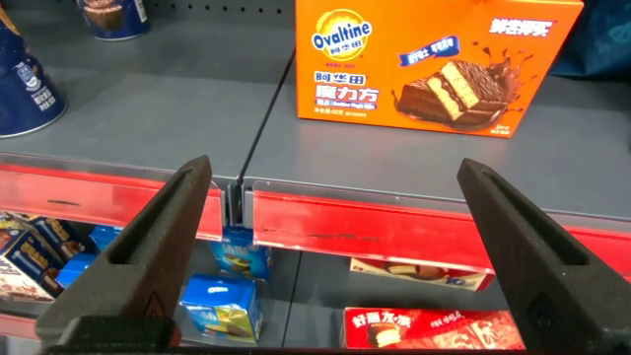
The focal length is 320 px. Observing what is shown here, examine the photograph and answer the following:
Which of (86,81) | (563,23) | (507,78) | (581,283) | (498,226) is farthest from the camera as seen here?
(86,81)

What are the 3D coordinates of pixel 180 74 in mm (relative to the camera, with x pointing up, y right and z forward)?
(112, -145, 352)

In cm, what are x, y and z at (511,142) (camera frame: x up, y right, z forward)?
(2.9, 17.0, 27.6)

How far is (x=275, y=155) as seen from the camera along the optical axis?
0.850 feet

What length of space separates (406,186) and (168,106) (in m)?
0.233

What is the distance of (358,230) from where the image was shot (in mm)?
236

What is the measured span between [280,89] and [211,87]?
0.235ft

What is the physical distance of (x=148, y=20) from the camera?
1.412 feet

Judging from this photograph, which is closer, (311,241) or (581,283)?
(581,283)

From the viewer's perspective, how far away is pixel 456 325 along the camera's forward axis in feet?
1.578

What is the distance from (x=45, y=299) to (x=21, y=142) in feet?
1.538

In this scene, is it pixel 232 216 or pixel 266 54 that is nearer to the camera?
pixel 232 216

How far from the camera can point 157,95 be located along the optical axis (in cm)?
32.1

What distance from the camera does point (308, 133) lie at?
0.281 meters

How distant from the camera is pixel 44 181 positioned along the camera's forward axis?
24.7cm

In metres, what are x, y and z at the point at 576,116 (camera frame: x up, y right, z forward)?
(0.057, 0.249, 0.303)

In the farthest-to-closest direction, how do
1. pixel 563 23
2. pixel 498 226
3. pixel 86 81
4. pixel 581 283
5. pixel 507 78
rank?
1. pixel 86 81
2. pixel 507 78
3. pixel 563 23
4. pixel 498 226
5. pixel 581 283

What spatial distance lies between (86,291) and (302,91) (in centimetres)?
23.7

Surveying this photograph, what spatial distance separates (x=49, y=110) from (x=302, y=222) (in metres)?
0.242

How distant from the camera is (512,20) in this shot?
0.713 feet

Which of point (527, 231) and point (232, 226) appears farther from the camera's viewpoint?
point (232, 226)

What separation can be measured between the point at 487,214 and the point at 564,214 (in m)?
0.164

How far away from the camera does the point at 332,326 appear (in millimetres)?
597
